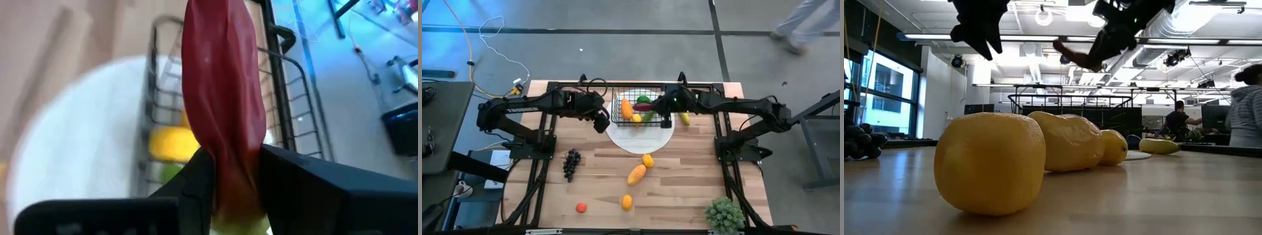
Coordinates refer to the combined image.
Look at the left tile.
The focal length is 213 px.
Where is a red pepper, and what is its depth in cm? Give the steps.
Location: (224, 98)
Edges: (189, 121), (264, 113)
Size in pixels = sqrt((264 - 189)^2 + (121 - 113)^2) = 75 px
Actual size ≈ 3.5 cm
Distance from the camera = focal length * actual size / size in pixels = 213 * 3.5 / 75 = 9.9 cm
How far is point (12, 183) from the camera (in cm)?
22.7
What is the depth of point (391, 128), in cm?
228.3
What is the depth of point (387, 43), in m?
3.241
